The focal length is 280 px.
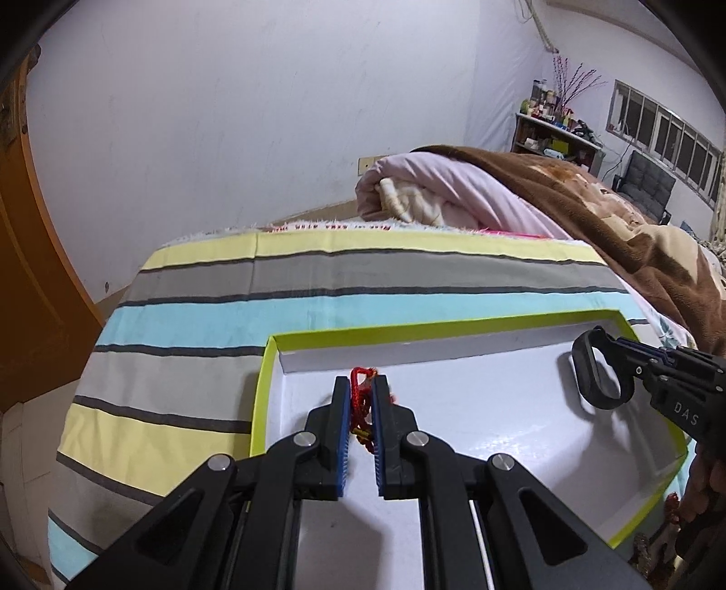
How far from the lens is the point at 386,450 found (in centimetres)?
7.1

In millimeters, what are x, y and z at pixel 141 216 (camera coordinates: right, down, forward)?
(-807, -356, 759)

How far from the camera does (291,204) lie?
44.45 inches

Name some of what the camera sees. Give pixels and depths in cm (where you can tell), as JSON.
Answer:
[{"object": "rolled pink quilt", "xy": [431, 191], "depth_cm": 48.9}, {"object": "brown blanket", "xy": [635, 227]}, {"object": "black fitness band", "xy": [592, 377]}]

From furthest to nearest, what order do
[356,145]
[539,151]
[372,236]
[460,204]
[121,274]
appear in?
[539,151] → [356,145] → [121,274] → [460,204] → [372,236]

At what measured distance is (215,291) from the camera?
20.7 centimetres

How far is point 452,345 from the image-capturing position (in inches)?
6.33

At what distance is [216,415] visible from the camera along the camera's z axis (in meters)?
0.137

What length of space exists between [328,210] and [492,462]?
51.40 inches

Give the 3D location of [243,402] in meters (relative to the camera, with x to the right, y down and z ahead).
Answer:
(-0.066, 0.052, 0.145)

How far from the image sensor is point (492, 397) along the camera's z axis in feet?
0.489

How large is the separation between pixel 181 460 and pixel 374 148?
1.372 m

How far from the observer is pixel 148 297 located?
0.653ft

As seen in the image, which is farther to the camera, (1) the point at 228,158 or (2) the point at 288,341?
(1) the point at 228,158

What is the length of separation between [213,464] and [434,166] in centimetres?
55.7

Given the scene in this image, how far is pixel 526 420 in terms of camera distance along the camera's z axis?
0.451 feet

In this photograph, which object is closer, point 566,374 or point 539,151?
point 566,374

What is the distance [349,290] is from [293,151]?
1023 millimetres
